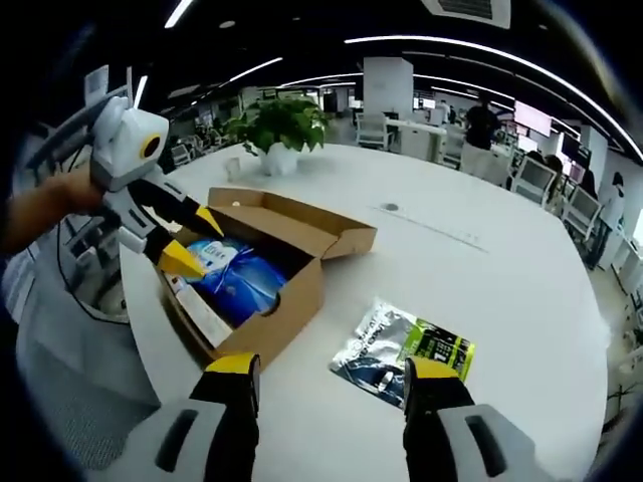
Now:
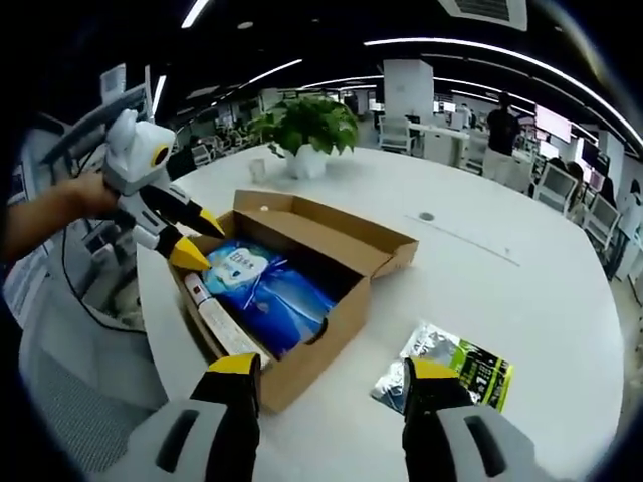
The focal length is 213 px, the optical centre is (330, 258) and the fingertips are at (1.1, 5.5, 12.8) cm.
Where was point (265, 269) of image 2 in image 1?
[233, 258]
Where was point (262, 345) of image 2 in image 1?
[229, 322]
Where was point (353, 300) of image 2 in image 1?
[306, 280]
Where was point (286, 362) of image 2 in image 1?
[243, 330]
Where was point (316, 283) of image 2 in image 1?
[277, 267]
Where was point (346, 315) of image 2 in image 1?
[300, 293]
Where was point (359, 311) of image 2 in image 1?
[313, 290]
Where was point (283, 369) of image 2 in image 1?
[240, 337]
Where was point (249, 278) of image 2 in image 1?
[220, 267]
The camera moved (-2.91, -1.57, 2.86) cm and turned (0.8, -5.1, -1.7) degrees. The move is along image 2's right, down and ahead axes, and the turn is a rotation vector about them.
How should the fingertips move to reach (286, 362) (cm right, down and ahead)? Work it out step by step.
In image 1: (243, 330)
Lens distortion: too large to triangulate
Depth by eye ≈ 14.8 cm
Right of the camera ≈ -3.4 cm
Down from the camera ≈ 8.0 cm
Offset = (right, down, depth) - fingertips = (-3.4, 8.0, 14.8) - (1.1, 5.5, 12.8) = (-4.5, 2.5, 2.0) cm
Between the fingers? no
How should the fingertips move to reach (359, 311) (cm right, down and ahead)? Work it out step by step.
In image 1: (313, 290)
Lens distortion: small
Corrected for the turn = (313, 290) rotated by (-0.8, 5.1, 1.7) degrees = (331, 293)
Shift in x = 331 - 359 = -28 px
Pixels from centre = 331 - 330 = 1 px
Depth = (focal length × move right - pixels from centre × move ahead) / shift = (213 × (-2.91) - 1 × 2.86) / (-28) = (-619.83 - 2.86) / (-28) = -622.69 / (-28) = 22.2 cm
Right of the camera ≈ 3.1 cm
Down from the camera ≈ 5.8 cm
Offset = (right, down, depth) - fingertips = (3.1, 5.8, 22.2) - (1.1, 5.5, 12.8) = (2.0, 0.3, 9.4) cm
Between the fingers? no
